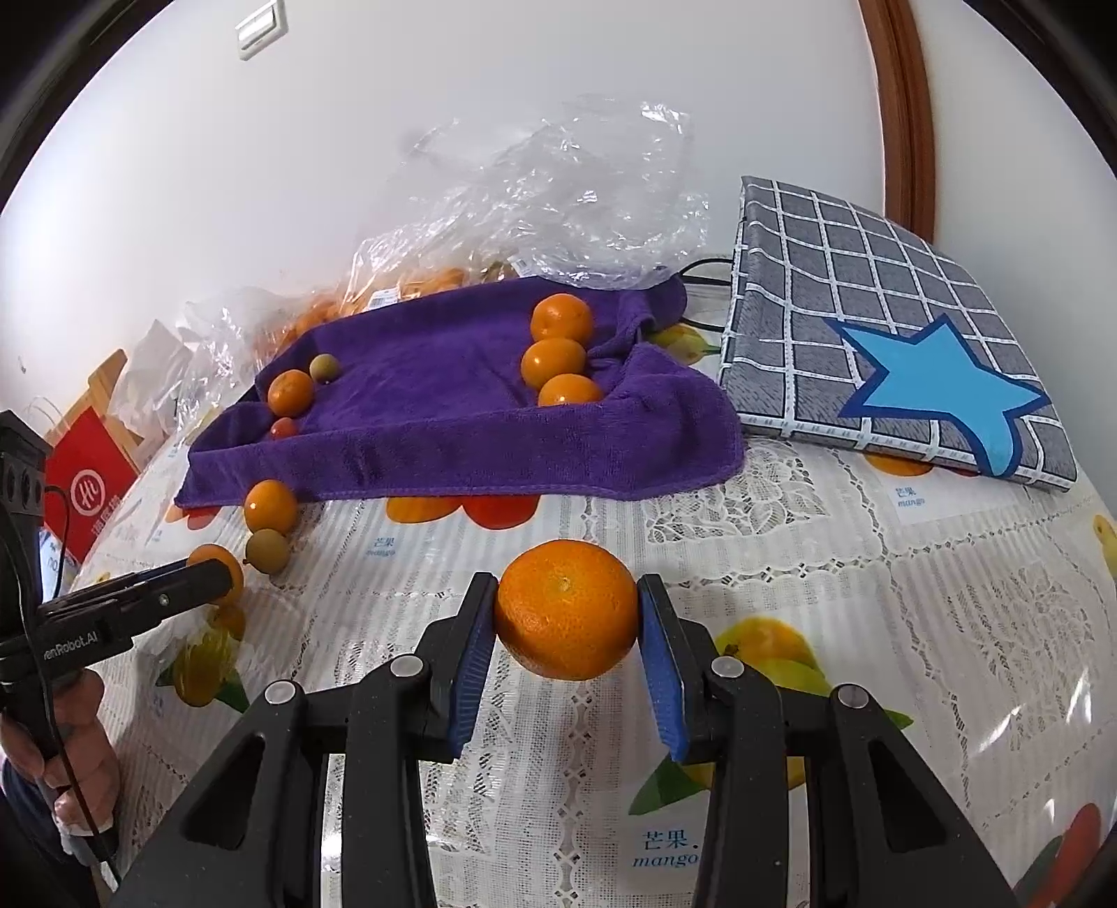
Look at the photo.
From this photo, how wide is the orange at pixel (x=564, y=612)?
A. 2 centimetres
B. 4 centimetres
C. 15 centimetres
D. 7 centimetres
B
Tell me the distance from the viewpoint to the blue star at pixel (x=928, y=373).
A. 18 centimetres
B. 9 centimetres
A
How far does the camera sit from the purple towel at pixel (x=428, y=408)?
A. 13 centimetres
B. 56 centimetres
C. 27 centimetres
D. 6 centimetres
C
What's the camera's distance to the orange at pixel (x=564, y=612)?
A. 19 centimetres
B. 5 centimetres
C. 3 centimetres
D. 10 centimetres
D
